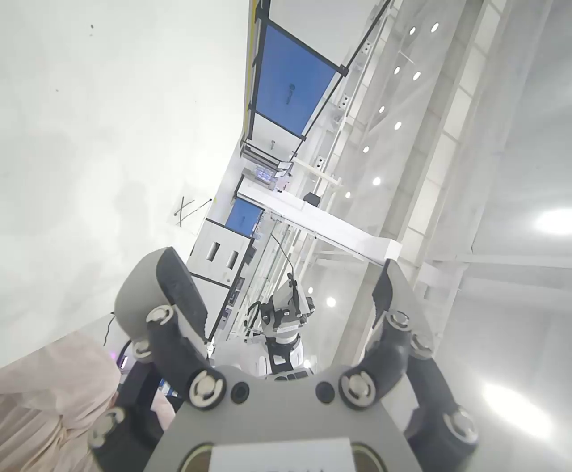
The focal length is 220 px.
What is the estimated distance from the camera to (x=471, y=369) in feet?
8.933

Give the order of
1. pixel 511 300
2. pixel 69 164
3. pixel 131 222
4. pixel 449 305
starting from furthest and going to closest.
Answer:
pixel 449 305 → pixel 511 300 → pixel 131 222 → pixel 69 164

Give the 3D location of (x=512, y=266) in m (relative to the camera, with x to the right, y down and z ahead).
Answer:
(3.045, 0.203, 2.564)

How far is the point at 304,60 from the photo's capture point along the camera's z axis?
6.637ft

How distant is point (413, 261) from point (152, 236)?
13.827ft

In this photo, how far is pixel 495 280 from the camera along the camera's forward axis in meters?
2.697

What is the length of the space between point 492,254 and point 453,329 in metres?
1.235

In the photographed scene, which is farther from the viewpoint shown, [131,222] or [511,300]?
[511,300]

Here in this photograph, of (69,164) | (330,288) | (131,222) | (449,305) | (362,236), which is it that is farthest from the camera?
(330,288)

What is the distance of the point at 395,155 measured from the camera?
4143 millimetres

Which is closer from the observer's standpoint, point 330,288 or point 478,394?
point 478,394

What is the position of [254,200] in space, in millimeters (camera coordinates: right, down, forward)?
(-532, -923, 3797)

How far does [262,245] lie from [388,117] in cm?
423.6

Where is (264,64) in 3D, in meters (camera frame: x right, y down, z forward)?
(-0.204, -2.070, 2.221)

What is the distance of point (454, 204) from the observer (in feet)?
11.168

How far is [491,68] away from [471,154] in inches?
63.51

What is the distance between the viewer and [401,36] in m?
4.724

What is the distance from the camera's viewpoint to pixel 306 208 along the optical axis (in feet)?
12.685

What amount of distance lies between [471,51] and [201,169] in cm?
547.0

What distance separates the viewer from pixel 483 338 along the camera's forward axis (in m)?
2.675

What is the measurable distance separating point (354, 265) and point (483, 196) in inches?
93.19

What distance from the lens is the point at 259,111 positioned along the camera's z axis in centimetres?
284.8

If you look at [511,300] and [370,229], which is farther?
[370,229]
